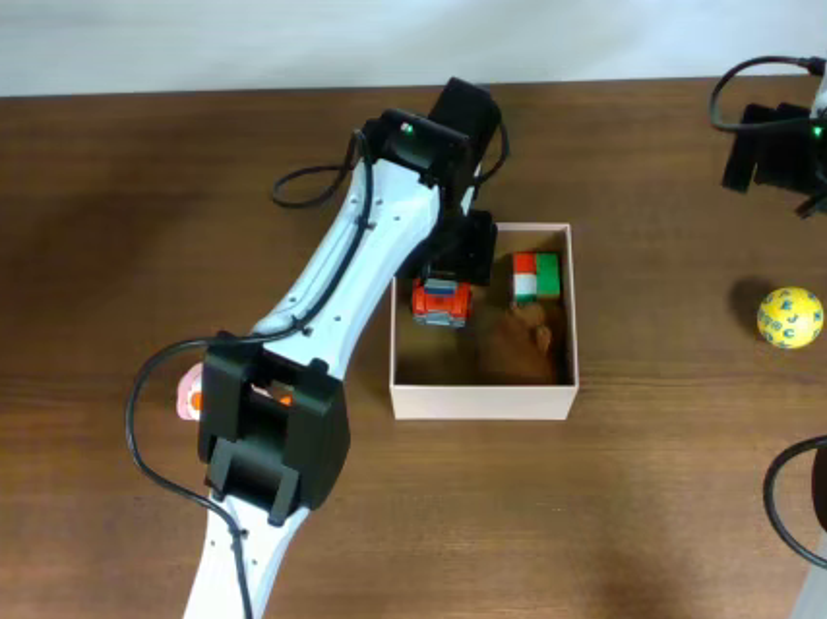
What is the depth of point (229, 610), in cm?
64.0
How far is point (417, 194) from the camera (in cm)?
63.6
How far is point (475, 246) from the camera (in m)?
0.83
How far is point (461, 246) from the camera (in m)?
0.82
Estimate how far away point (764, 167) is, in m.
0.68
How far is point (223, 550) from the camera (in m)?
0.63
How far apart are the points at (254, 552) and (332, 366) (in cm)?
15.6
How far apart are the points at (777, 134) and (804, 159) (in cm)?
3.1
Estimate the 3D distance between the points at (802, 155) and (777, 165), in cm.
1.9
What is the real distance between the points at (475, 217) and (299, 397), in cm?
34.4
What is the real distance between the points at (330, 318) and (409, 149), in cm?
15.2
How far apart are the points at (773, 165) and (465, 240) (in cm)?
28.0
